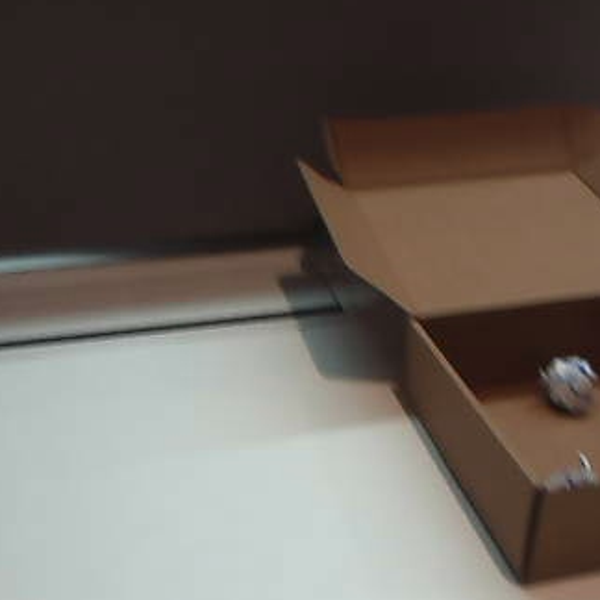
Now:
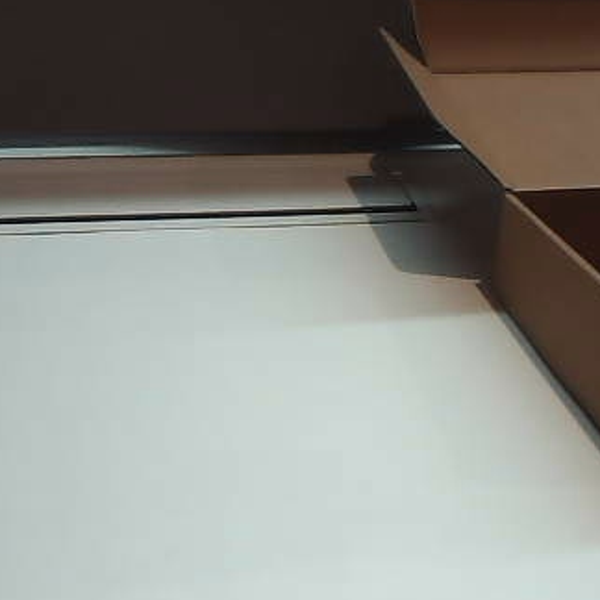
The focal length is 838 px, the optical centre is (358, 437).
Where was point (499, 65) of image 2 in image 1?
[408, 177]
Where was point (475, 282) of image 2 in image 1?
[389, 386]
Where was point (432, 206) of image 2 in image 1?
[355, 306]
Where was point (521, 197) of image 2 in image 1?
[423, 322]
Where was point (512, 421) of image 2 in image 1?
[418, 530]
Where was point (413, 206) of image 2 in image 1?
[339, 306]
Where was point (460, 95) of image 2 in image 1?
[372, 213]
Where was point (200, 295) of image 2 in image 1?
[148, 417]
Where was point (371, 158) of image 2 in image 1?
[300, 253]
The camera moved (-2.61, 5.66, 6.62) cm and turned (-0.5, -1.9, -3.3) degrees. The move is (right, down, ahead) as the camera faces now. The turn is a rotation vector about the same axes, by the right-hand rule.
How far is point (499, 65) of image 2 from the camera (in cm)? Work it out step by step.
In image 1: (408, 177)
Lens distortion: small
Without the rotation = (408, 177) rotated by (0.5, 1.9, 3.3) degrees = (451, 172)
Parallax in y = 172 - 65 = 107 px
Pixels from centre = 172 - 437 = -265 px
Depth = (focal length * move down - pixels from centre * move ahead) / parallax = (838 * 5.66 - (-265) * 6.62) / 107 = (4743.08 - (-1754.3)) / 107 = 6497.38 / 107 = 60.7 cm
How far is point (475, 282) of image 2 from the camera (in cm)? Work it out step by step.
In image 1: (389, 386)
Lens distortion: small
Without the rotation = (389, 386) rotated by (0.5, 1.9, 3.3) degrees = (420, 381)
Parallax in y = 381 - 282 = 99 px
Pixels from centre = 381 - 437 = -56 px
Depth = (focal length * move down - pixels from centre * move ahead) / parallax = (838 * 5.66 - (-56) * 6.62) / 99 = (4743.08 - (-370.72)) / 99 = 5113.8 / 99 = 51.7 cm
